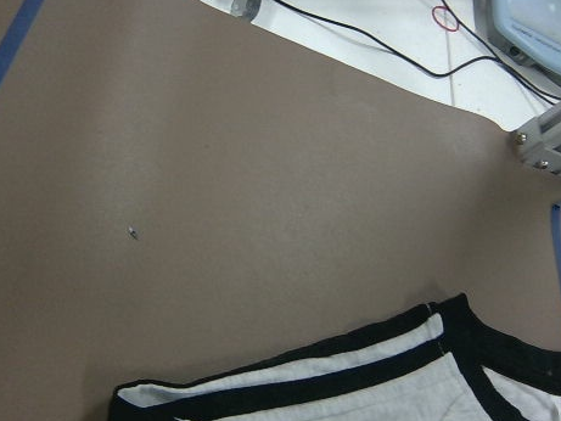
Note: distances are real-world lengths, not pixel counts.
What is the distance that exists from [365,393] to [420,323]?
0.061 m

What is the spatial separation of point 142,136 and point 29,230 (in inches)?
3.27

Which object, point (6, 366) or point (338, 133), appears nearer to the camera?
point (6, 366)

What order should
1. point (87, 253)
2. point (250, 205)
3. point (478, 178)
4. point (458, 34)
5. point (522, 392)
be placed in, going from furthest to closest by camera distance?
point (458, 34) > point (478, 178) > point (522, 392) > point (250, 205) > point (87, 253)

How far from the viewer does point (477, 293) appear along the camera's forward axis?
37.7cm

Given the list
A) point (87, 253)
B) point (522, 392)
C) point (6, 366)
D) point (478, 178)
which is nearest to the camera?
point (6, 366)

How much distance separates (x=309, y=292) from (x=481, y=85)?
46.9 cm

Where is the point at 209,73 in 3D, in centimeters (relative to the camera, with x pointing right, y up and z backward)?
(-4.5, 8.8, -35.9)

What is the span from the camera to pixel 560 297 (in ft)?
1.344

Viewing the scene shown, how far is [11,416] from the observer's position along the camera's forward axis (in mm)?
232

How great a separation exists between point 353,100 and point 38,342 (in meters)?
0.264

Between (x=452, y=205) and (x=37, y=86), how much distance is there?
28.0 centimetres

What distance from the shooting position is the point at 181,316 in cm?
28.2

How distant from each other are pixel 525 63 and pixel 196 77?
1.773 ft

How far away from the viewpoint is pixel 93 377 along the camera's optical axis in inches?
9.95

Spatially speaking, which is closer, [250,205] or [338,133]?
[250,205]

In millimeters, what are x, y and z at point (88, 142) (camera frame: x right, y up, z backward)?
(-103, 36, -300)

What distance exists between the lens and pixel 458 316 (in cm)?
34.9

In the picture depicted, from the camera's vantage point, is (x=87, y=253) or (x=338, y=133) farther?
(x=338, y=133)

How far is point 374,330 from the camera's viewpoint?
326 millimetres

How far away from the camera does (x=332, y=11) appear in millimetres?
626

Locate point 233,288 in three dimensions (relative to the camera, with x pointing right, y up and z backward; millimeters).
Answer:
(-25, -41, -301)

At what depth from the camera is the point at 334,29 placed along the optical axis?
0.613 metres
